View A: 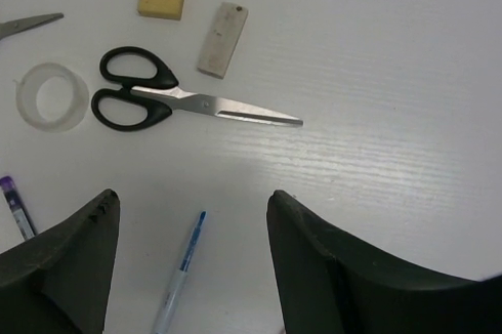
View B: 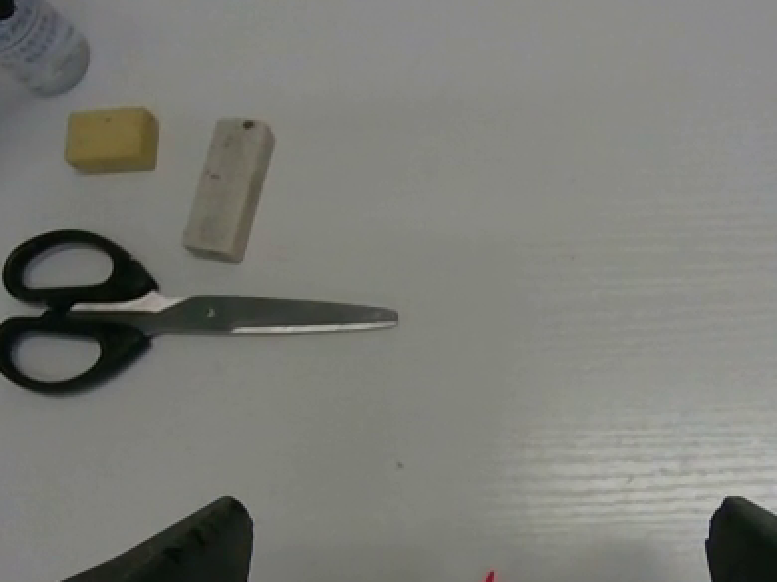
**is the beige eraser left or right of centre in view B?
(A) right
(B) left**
(B)

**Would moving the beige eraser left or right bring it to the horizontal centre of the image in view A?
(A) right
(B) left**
(A)

